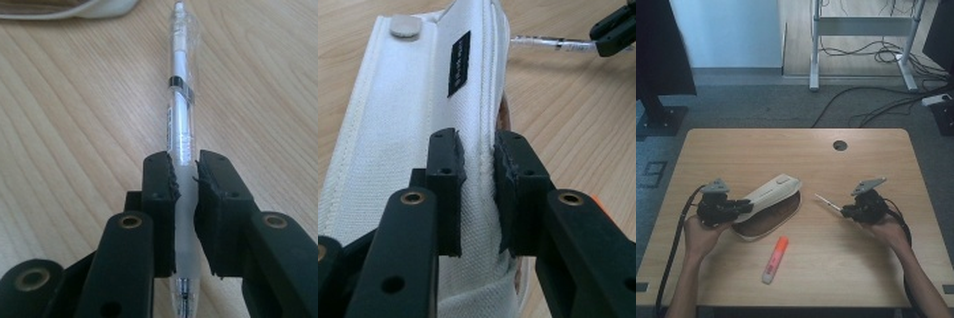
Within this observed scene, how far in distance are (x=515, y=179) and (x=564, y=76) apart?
0.814 feet

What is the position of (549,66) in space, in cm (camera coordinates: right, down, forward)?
(7.4, -9.5, 30.7)

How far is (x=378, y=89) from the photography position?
210mm

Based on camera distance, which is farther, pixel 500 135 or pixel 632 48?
pixel 632 48

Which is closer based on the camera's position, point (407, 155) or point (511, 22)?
point (407, 155)

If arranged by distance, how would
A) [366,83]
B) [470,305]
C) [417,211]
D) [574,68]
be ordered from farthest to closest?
[574,68] > [366,83] > [470,305] > [417,211]

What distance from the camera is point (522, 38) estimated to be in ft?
0.95

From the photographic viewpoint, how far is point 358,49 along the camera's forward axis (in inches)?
9.61

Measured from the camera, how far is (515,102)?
261mm

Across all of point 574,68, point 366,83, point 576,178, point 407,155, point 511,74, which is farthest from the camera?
point 574,68

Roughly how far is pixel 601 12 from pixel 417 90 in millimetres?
326

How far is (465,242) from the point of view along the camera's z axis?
0.324 feet

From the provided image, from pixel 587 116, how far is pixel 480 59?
0.511 ft

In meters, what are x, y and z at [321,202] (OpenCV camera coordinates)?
(-0.090, 0.026, 0.164)

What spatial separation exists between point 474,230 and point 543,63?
25.0cm

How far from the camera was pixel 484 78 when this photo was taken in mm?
148

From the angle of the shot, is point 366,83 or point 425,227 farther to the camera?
point 366,83

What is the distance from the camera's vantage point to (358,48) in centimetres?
24.5

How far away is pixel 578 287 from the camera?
6.0 cm

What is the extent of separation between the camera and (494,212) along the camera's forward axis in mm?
102

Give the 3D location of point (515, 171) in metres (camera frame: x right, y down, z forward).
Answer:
(0.011, 0.004, 0.087)

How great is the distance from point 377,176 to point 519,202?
0.12 meters

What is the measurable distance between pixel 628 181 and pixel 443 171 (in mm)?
208
